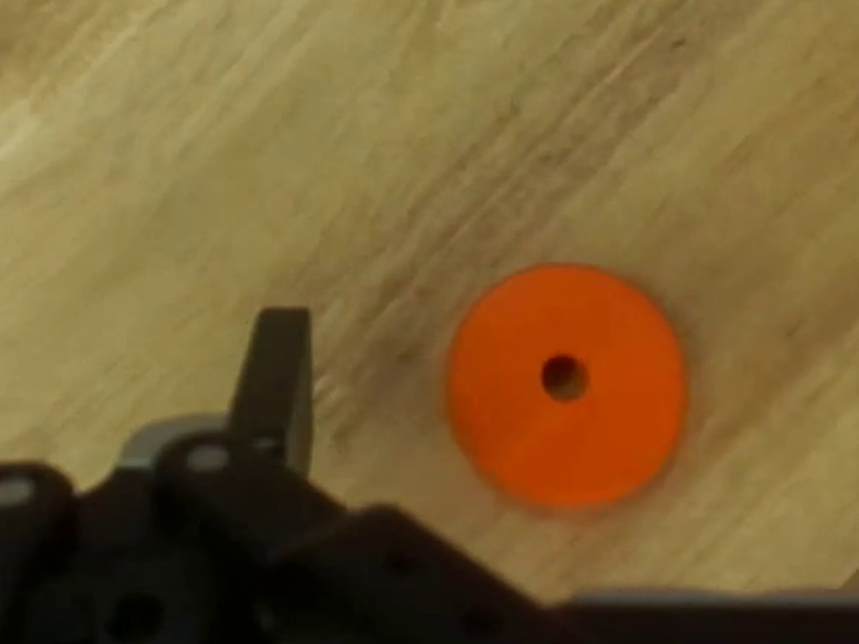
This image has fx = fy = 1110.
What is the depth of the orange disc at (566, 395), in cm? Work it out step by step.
True size ≈ 3.7 cm
Edges: (566, 264), (566, 509)
Apparent size = 509 - 264 = 245 px
Depth = focal length · true size / apparent size = 1110 · 3.7 / 245 = 16.8 cm
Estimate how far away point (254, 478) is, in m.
0.11
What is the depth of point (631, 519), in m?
0.17
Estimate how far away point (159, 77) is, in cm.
19.0
